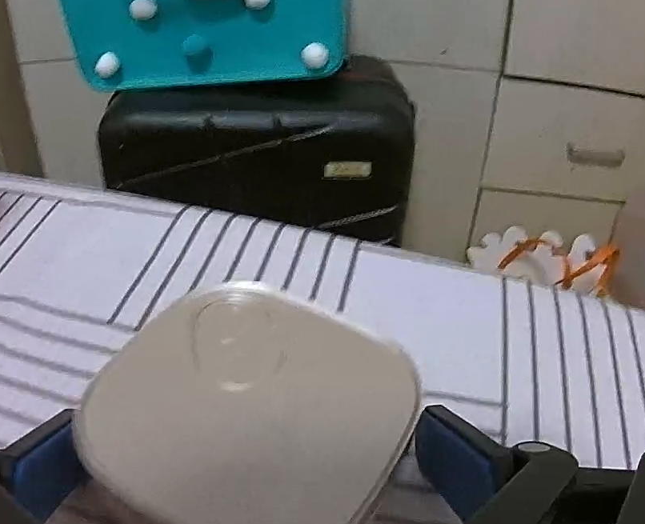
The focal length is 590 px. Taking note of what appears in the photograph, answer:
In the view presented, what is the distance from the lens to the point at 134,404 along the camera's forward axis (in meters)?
0.131

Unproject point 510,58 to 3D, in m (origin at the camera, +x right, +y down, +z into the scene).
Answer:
(0.266, -0.282, 0.772)

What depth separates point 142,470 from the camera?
11.8 cm

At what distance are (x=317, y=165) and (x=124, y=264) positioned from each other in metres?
0.444

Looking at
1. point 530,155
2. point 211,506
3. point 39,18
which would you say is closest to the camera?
point 211,506

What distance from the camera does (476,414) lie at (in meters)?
0.168

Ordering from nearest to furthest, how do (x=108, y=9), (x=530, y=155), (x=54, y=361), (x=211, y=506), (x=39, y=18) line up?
(x=211, y=506) < (x=54, y=361) < (x=108, y=9) < (x=39, y=18) < (x=530, y=155)

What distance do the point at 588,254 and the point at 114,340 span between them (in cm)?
91.6

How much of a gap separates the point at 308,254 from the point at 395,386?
0.291 ft

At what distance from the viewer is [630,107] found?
2.624 feet

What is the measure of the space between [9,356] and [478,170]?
815mm

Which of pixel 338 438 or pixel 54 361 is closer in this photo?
pixel 338 438

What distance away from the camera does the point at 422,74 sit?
79.8 centimetres

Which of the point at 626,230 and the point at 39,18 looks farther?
the point at 626,230

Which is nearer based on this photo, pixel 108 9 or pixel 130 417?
pixel 130 417

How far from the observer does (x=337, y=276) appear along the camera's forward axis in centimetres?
21.1

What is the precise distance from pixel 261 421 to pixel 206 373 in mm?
19

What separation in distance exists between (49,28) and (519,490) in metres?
0.879

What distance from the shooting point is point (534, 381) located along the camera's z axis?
6.99 inches

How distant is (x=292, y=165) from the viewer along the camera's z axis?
2.083 feet

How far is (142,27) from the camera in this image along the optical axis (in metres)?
0.589

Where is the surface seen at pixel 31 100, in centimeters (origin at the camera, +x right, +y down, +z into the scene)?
(-44.6, -25.8, 82.8)

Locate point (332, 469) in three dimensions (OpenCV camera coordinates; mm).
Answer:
(3, 44, 123)
